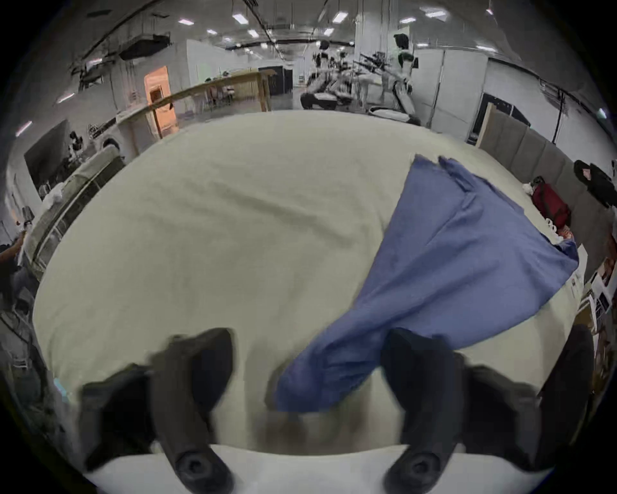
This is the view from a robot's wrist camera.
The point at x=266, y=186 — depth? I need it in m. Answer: 0.245 metres
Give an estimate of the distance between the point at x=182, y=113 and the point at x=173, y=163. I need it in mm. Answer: 7097 millimetres
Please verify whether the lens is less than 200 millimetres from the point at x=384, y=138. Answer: no
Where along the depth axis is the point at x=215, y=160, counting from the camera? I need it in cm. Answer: 32.4 centimetres
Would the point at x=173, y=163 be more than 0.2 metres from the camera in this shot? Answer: yes
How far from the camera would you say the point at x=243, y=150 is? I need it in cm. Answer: 35.3 centimetres
